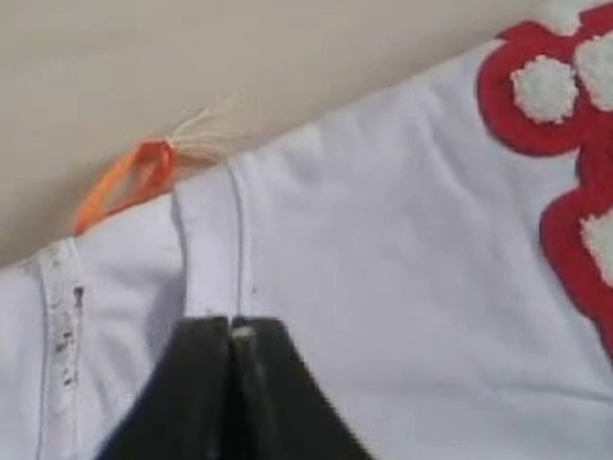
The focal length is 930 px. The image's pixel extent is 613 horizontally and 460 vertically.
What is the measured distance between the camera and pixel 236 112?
0.32 metres

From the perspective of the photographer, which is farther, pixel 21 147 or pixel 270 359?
pixel 21 147

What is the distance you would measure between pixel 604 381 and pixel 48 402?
0.17 m

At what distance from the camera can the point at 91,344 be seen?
0.28 metres

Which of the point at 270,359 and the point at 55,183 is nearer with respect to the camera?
the point at 270,359

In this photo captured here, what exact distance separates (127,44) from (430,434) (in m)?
0.17

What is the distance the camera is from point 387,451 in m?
0.28

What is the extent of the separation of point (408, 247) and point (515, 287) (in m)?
0.04

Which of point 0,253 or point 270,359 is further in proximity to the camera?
point 0,253

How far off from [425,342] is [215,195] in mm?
80

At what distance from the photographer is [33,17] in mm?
325

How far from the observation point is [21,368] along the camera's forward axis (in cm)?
27.9

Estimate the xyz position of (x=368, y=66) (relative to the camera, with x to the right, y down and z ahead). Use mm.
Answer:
(22, -58, 328)

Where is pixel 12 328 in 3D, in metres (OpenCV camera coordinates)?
(-0.090, 0.030, 0.282)

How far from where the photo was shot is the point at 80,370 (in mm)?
280

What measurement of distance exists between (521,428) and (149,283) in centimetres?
11.8

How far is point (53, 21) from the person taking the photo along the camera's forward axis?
1.067ft

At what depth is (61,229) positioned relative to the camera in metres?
0.30

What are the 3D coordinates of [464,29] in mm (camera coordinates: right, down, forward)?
(57, -73, 337)

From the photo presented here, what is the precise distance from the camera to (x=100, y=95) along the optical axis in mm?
315

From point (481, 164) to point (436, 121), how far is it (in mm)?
21
